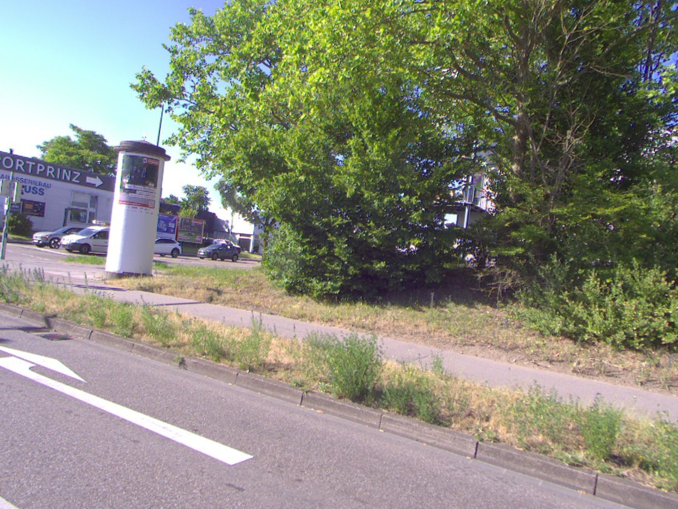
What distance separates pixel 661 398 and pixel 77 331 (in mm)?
8696

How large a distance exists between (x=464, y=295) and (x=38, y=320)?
8.50m

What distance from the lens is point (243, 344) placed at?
7.70 meters

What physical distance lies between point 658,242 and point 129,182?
1393 centimetres

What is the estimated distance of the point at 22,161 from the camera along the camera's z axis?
4372cm

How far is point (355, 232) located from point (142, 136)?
337 inches

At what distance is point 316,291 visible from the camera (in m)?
12.1

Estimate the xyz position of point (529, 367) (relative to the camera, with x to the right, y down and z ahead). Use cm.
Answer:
(320, 183, 852)

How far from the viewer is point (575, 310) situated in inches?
382

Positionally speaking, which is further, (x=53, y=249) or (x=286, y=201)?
(x=53, y=249)

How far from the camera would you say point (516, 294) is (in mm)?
11201

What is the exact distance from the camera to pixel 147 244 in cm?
1607

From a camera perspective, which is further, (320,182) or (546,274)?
(320,182)

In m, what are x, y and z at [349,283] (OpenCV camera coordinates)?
(0.24, 0.64, 11.88)

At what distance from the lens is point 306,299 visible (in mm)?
12408

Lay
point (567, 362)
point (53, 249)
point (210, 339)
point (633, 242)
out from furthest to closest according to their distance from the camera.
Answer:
point (53, 249) → point (633, 242) → point (567, 362) → point (210, 339)

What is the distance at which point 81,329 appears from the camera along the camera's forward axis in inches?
318

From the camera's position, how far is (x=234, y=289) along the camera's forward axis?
1353 cm

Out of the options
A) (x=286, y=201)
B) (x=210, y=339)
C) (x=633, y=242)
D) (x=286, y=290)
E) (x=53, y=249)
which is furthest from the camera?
(x=53, y=249)

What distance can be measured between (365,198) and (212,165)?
14599mm

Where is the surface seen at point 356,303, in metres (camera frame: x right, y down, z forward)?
(0.42, 1.12, 11.99)

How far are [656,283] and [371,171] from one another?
5.83 m
